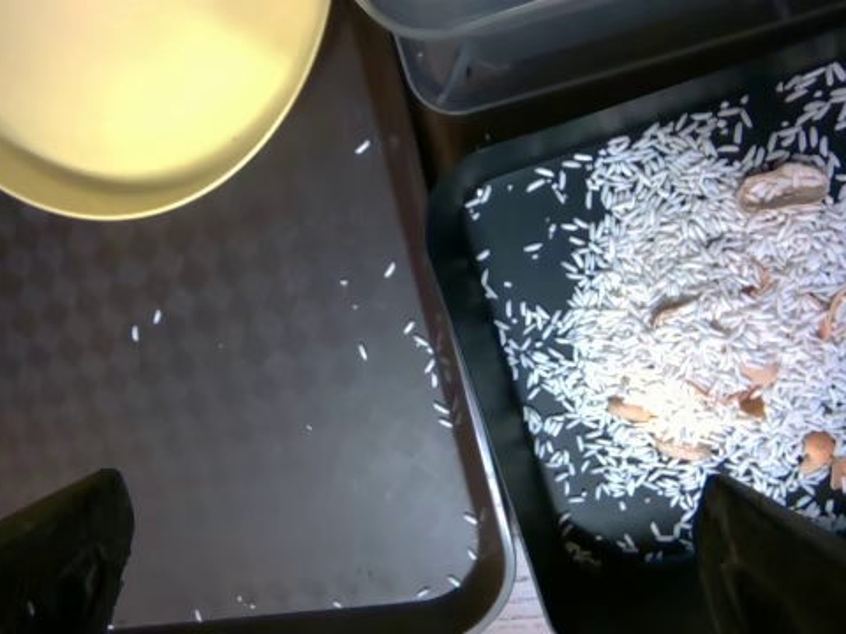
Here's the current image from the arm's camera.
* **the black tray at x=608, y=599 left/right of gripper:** Right
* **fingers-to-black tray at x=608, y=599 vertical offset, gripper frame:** 0.13 metres down
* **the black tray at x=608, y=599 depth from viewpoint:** 0.23 metres
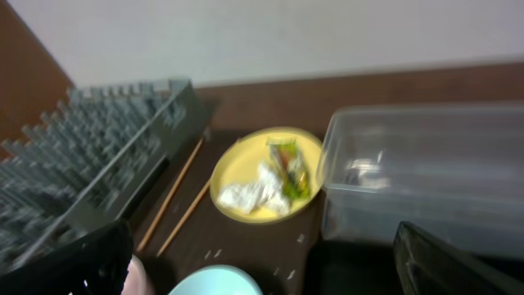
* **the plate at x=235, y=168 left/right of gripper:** Left
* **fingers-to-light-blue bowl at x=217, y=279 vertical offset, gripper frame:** 0.19 metres down
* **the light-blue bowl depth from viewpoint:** 0.29 metres
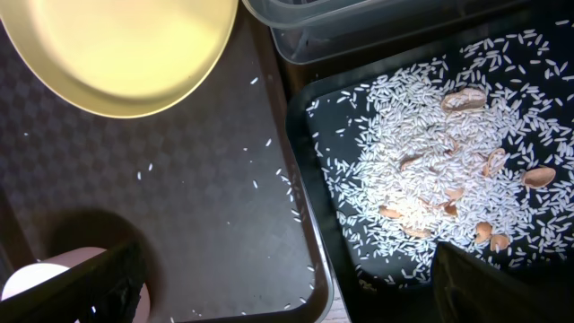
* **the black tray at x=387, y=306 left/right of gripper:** Right
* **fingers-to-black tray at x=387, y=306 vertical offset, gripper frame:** 0.13 metres down
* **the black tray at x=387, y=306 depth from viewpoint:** 0.23 metres
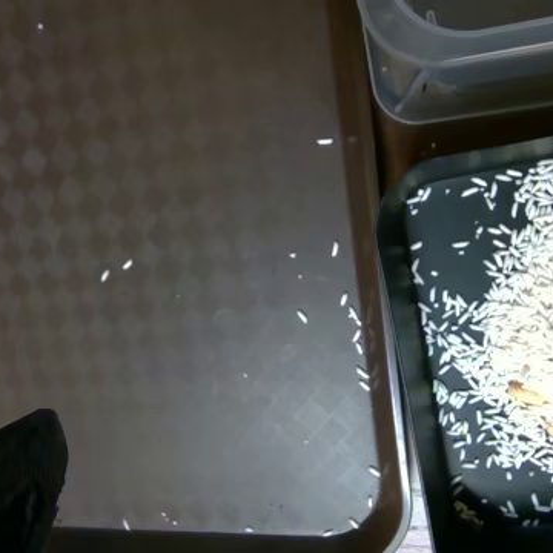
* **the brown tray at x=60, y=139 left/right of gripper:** Left
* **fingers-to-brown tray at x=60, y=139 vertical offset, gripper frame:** 0.03 metres up
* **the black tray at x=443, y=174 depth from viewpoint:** 0.21 metres
